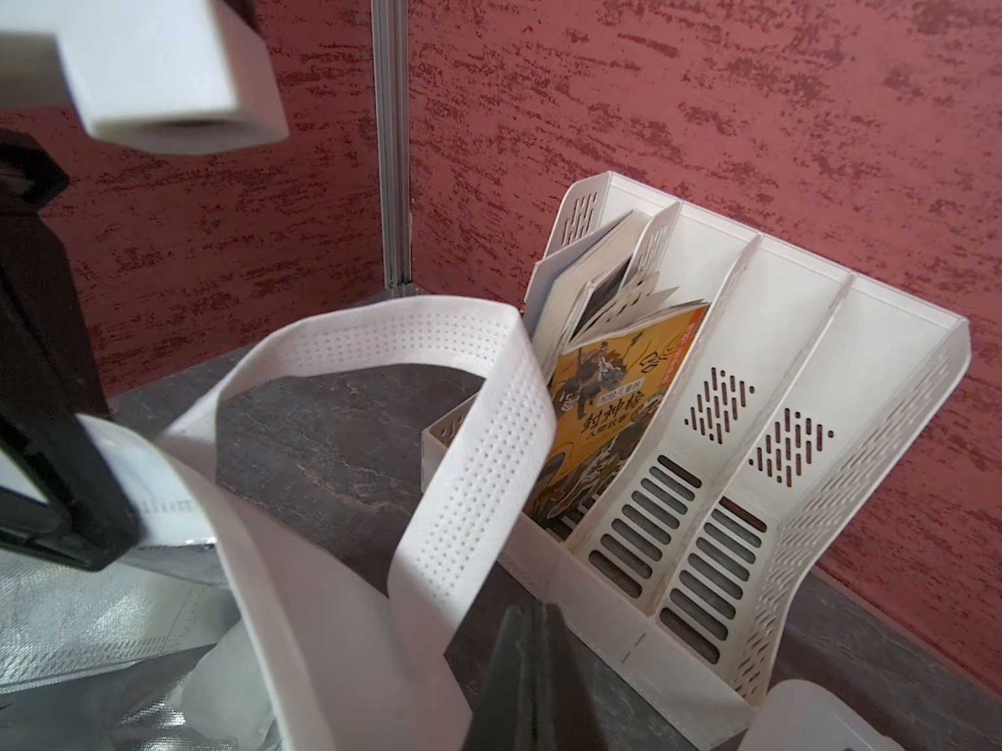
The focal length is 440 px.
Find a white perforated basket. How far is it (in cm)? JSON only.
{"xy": [824, 364], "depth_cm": 40.4}
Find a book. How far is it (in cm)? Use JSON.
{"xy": [616, 369], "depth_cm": 34.2}
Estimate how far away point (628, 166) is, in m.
0.456
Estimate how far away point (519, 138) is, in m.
0.530
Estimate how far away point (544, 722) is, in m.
0.064
